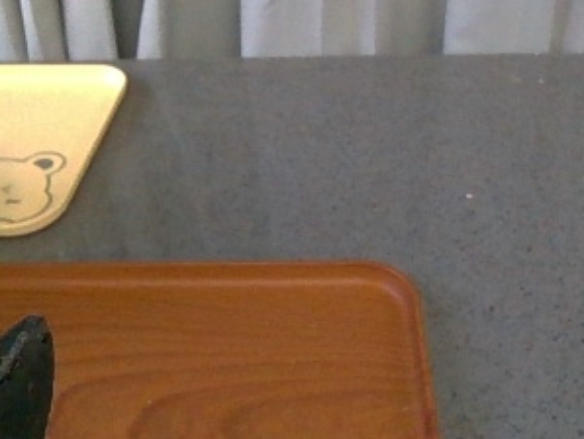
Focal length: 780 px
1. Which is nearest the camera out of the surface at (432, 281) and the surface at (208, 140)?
The surface at (432, 281).
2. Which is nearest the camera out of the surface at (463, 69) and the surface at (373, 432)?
The surface at (373, 432).
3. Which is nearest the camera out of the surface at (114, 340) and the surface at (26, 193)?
The surface at (114, 340).
